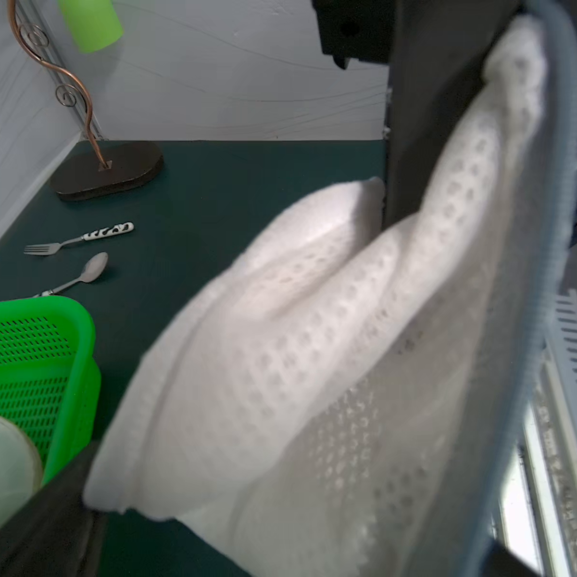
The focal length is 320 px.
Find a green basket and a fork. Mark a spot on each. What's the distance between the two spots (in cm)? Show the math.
Green basket: pixel (2, 359), depth ~ 40.0 cm
Fork: pixel (34, 249), depth ~ 54.2 cm
Gap in the image plane ~ 14.9 cm
Depth gap = 54.2 - 40.0 = 14.2 cm
Total distance = sqrt(gap in the image plane**2 + depth gap**2) = sqrt(14.9**2 + 14.2**2) = 20.6 cm
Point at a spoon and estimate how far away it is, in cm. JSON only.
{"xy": [95, 265], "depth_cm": 48.2}
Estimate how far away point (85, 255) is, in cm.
51.9
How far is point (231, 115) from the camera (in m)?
0.663
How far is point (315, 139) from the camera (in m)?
0.657
